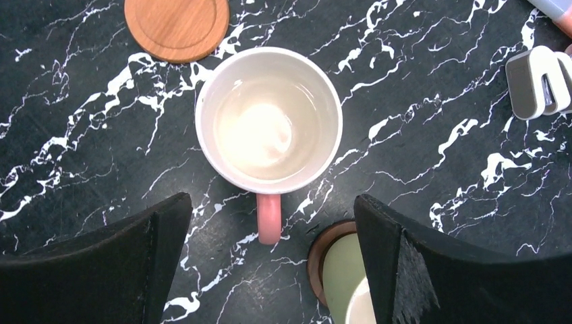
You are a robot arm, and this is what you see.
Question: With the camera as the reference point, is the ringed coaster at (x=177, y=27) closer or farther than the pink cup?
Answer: Farther

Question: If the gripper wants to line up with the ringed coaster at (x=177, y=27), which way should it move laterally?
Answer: Left

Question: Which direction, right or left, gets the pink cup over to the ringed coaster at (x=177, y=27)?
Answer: Left

